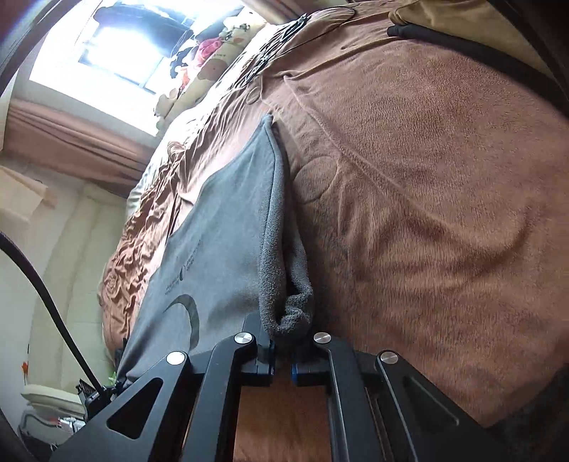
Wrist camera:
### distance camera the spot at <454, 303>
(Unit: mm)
about 77 mm

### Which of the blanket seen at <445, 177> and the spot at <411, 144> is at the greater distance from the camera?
the spot at <411, 144>

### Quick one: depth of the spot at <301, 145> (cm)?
about 20.9 cm

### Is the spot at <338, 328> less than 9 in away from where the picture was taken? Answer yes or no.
yes

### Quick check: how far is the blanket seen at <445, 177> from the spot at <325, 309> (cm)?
about 10.4 cm

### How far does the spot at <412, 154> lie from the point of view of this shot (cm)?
about 11.6 cm

